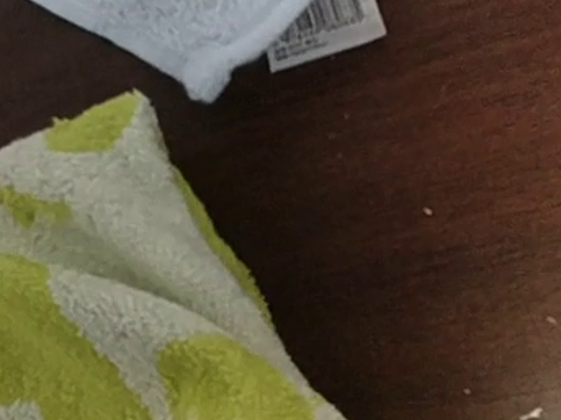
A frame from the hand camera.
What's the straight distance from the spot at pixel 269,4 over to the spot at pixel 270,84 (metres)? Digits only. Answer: 0.027
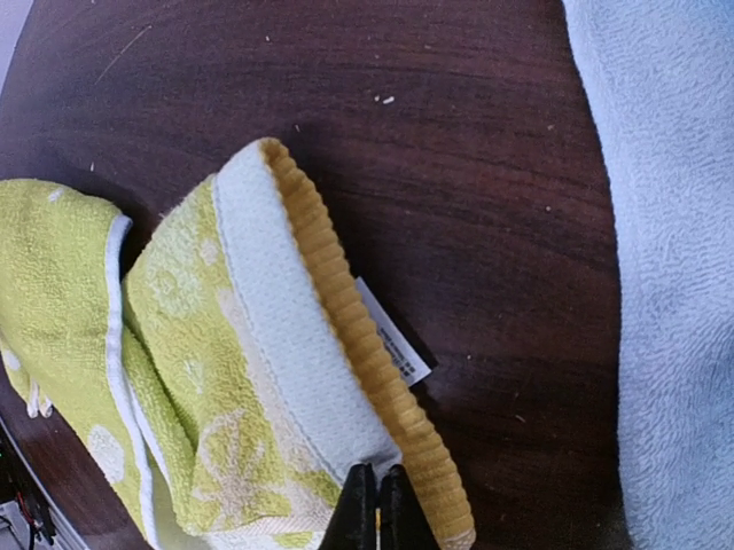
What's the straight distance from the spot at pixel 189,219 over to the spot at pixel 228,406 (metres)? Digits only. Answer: 0.054
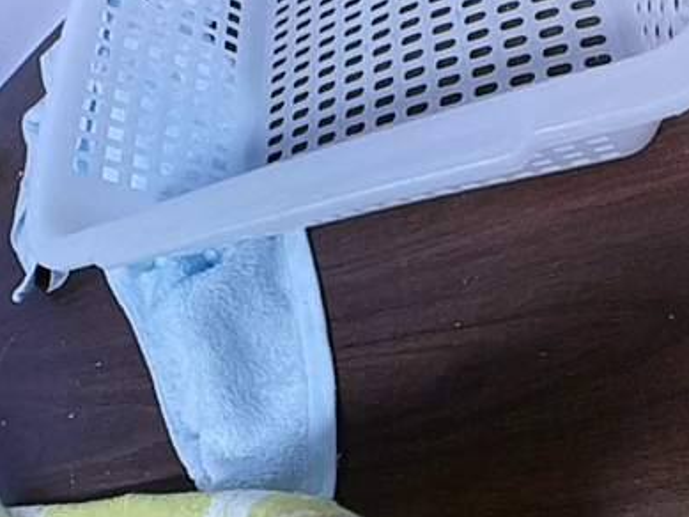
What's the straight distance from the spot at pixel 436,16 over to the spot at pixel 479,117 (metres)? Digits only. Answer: 0.166
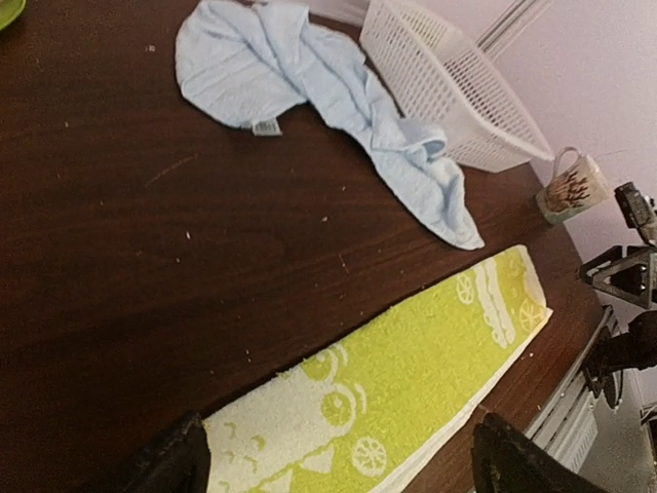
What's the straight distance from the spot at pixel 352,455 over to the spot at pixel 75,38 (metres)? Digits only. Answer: 0.477
